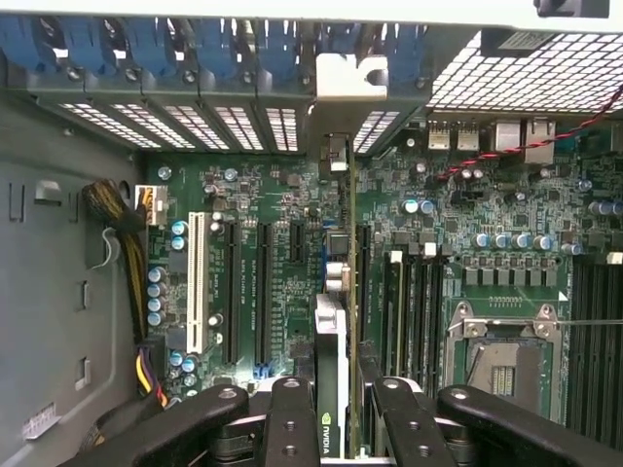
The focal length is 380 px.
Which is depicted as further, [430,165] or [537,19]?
[430,165]

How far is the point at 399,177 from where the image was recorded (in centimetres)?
24.4

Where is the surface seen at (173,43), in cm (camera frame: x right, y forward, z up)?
(-4.6, 12.7, 6.5)

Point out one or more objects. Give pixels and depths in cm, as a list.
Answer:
- gpu (331, 341): 13.4 cm
- CPU socket (506, 361): 24.7 cm
- motherboard (467, 195): 23.3 cm

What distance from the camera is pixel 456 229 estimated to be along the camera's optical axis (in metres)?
0.25

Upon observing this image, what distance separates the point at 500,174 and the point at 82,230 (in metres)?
0.24

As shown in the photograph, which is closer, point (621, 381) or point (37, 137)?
point (37, 137)

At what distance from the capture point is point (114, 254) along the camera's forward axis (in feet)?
0.67

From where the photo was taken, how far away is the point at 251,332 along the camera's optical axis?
245mm

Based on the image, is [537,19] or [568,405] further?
[568,405]

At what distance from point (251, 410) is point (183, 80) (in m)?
0.11

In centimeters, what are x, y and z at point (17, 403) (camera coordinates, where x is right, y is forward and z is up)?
(-11.2, 14.5, -6.3)

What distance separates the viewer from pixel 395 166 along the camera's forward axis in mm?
245

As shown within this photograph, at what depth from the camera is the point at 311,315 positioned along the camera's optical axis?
245 millimetres

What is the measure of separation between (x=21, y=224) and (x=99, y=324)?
0.253ft

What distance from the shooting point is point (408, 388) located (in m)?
0.10

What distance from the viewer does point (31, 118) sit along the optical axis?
5.77 inches

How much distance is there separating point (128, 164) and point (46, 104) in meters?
0.09
